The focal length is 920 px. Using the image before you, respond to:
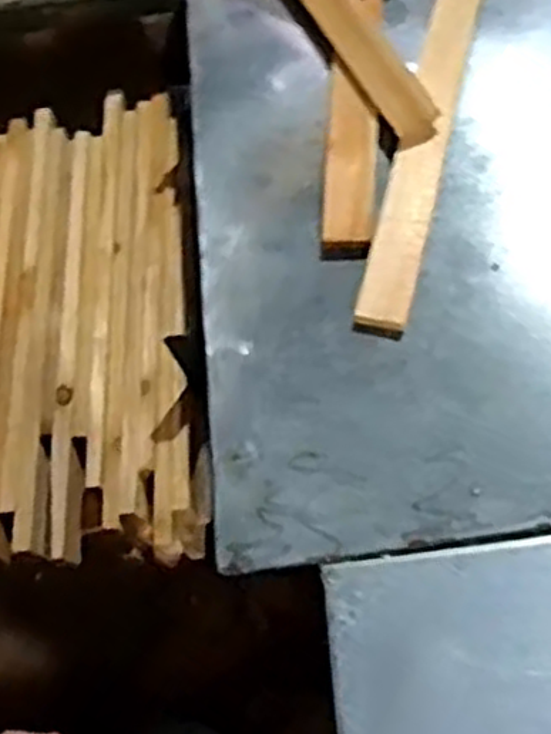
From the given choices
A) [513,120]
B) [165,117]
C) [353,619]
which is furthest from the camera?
[165,117]

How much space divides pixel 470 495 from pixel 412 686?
0.151 metres

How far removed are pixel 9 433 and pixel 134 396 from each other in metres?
0.126

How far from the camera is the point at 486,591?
731 millimetres

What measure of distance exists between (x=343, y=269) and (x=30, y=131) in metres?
0.479

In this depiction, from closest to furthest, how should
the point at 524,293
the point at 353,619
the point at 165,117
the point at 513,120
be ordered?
1. the point at 353,619
2. the point at 524,293
3. the point at 513,120
4. the point at 165,117

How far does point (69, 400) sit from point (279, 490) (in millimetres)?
284

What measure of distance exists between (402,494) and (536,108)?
0.431m

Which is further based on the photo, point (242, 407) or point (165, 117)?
point (165, 117)

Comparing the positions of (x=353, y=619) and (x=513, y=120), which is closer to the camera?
(x=353, y=619)

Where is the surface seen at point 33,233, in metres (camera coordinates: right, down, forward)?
(-0.266, -0.150, 1.046)

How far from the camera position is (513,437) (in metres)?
0.768

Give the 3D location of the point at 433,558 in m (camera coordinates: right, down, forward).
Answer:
(0.127, 0.152, 0.744)

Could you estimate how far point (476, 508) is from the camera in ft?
2.470

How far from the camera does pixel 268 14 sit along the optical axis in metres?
0.975

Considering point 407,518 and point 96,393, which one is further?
point 96,393

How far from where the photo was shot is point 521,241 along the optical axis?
846mm

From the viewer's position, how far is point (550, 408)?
77.2 centimetres

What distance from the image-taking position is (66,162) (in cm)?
107.4

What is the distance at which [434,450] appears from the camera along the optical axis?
0.778 m

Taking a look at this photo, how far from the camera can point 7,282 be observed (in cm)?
101.6

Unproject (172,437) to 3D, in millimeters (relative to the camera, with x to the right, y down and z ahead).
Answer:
(-98, 67, 928)

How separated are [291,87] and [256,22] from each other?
10.0 cm
